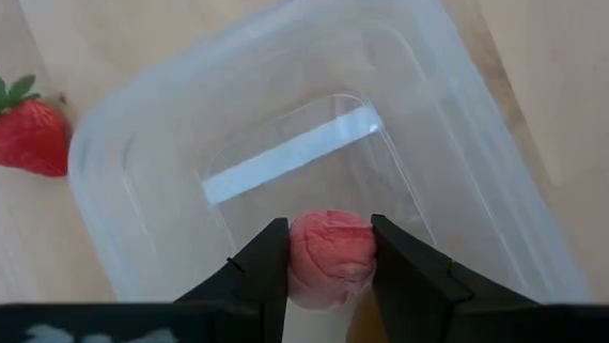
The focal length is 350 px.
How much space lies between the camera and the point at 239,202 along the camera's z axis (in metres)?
0.152

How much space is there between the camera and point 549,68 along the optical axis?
14.1 cm

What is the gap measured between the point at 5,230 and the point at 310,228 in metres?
0.164

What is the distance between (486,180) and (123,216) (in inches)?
6.32

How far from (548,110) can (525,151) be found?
18mm

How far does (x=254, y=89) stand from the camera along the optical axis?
15.0 centimetres

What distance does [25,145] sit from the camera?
0.136 m

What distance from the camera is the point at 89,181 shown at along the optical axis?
0.519 ft

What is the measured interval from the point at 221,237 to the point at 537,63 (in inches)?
5.91

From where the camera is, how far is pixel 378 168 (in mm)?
147

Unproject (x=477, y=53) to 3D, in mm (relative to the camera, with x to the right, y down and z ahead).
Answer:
(70, -48, 142)

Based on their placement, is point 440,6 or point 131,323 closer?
point 131,323

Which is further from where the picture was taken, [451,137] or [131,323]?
[451,137]

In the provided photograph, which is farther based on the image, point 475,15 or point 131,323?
point 475,15

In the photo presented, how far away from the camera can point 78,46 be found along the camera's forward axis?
6.14 inches

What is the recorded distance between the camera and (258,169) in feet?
0.496

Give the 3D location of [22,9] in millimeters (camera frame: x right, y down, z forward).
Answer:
(-133, -77, 158)

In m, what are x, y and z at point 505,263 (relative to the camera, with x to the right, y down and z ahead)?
(0.083, 0.038, 0.144)

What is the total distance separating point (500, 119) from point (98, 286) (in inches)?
7.63

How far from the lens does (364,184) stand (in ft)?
0.485

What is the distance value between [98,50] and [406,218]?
0.157 metres
